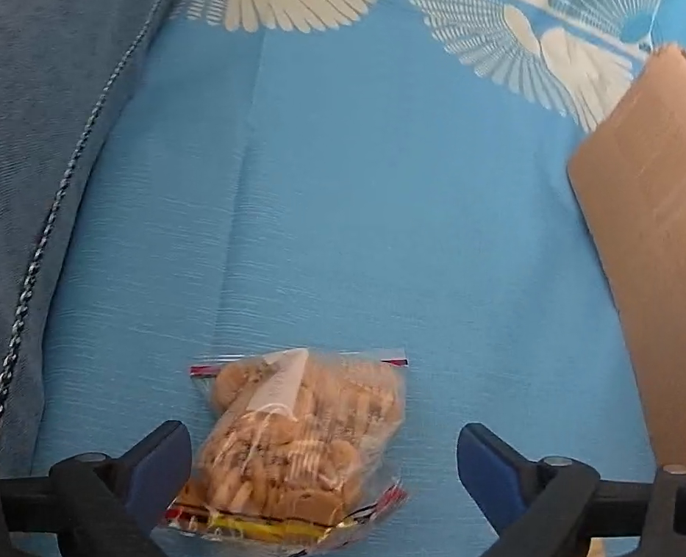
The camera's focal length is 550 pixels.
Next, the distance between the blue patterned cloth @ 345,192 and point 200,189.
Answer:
The distance of the blue patterned cloth @ 345,192 from point 200,189 is about 0.077 m.
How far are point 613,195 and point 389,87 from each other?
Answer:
In the real scene, point 613,195 and point 389,87 are separated by 0.170 m, point to point.
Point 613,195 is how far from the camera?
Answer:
Measured from the camera, point 613,195 is 0.324 m away.
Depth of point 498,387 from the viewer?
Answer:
Looking through the camera, point 498,387 is about 0.246 m away.
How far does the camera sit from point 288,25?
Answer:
The photo places point 288,25 at a depth of 0.376 m.
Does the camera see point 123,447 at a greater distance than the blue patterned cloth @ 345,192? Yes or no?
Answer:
No
